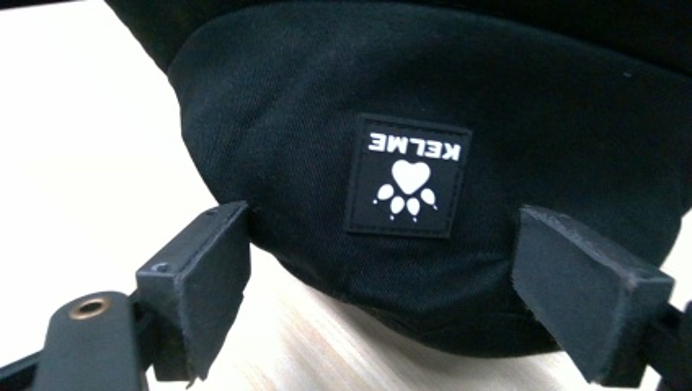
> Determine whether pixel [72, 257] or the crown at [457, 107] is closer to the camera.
crown at [457, 107]
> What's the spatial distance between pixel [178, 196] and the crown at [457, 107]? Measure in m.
0.191
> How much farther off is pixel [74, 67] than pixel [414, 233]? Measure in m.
0.261
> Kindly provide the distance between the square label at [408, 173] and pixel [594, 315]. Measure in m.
0.046
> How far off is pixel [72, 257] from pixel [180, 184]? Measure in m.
0.069
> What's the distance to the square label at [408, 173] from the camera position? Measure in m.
0.082
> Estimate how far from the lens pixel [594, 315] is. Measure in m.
0.067
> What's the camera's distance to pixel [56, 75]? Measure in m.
0.334
